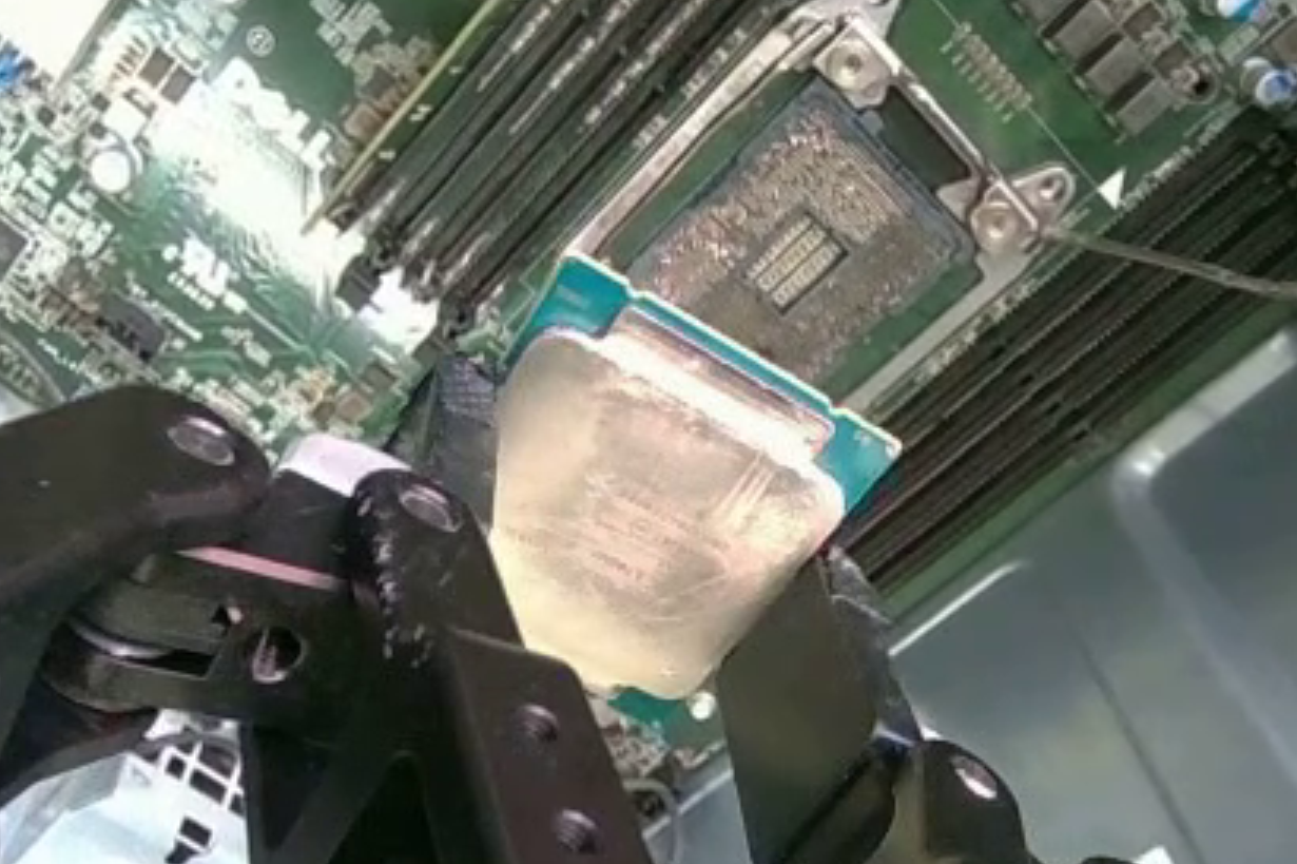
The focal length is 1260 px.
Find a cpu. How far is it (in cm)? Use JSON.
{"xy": [653, 495], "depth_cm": 14.6}
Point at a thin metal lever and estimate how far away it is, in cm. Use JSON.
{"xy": [1191, 261], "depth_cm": 26.5}
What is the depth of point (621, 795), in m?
0.085
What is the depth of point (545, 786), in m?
0.081
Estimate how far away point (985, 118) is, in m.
0.251
